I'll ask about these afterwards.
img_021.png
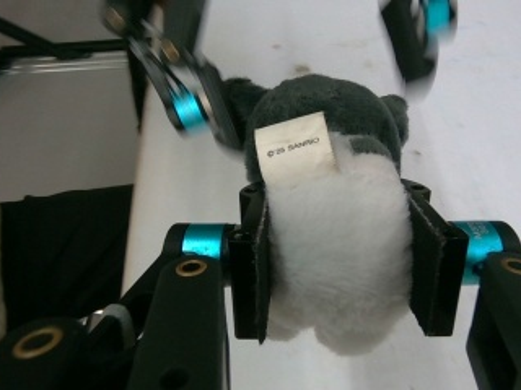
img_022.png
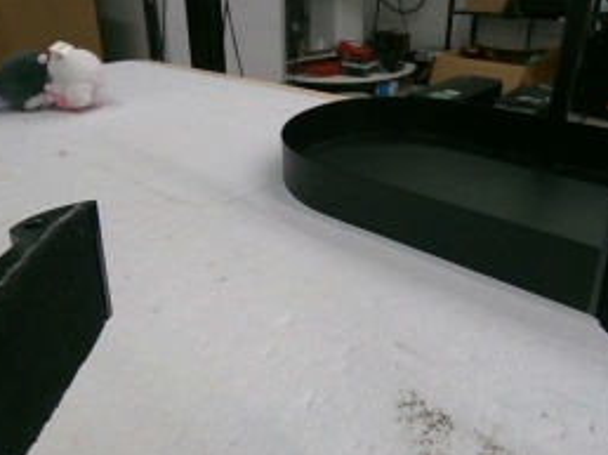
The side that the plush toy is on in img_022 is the left.
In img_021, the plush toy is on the right.
